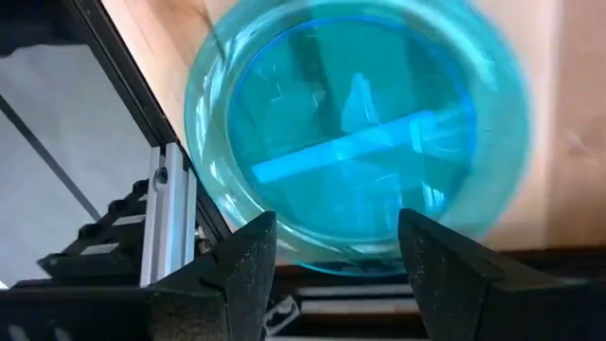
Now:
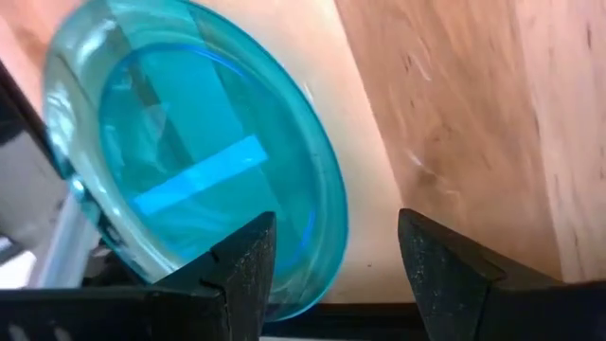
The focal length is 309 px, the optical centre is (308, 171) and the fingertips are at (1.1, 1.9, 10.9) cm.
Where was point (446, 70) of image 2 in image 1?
out of view
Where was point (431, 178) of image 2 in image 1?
[580, 153]
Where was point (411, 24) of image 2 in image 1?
out of view
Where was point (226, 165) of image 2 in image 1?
[382, 137]
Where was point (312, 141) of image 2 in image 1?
[489, 119]
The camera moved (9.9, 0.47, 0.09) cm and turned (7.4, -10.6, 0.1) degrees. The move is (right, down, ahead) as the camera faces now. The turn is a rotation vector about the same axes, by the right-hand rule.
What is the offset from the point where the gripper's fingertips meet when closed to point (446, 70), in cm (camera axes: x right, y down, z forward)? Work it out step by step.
Same point in image 1: out of view, so can't triangulate
Depth by eye ≈ 9.2 cm
Right of the camera = (x - centre x) · depth / focal length = (446 - 308) · 9.2 / 309 = 4.1 cm
Down from the camera = (y - centre y) · depth / focal length = (70 - 171) · 9.2 / 309 = -3.0 cm
Offset = (right, down, depth) - fingertips = (4.1, -3.0, 9.2) - (1.1, 1.9, 10.9) = (3.0, -4.9, -1.7) cm
Between the fingers? no
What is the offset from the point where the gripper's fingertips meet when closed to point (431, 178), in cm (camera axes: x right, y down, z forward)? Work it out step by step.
Same point in image 1: (580, 153)
Lens distortion: small
Corrected for the turn = (580, 153) rotated by (-7.4, 10.6, -0.1) degrees = (703, 193)
Shift in x = 703 - 431 = 272 px
Pixels from centre = 703 - 308 = 395 px
Depth = (focal length · move right - pixels from centre · move ahead) / shift = (309 · 9.9 - 395 · 0.09) / 272 = (3059.1 - 35.55) / 272 = 3023.55 / 272 = 11.1 cm
Right of the camera = (x - centre x) · depth / focal length = (431 - 308) · 11.1 / 309 = 4.4 cm
Down from the camera = (y - centre y) · depth / focal length = (178 - 171) · 11.1 / 309 = 0.3 cm
Offset = (right, down, depth) - fingertips = (4.4, 0.3, 11.1) - (1.1, 1.9, 10.9) = (3.3, -1.6, 0.2) cm
Between the fingers? maybe
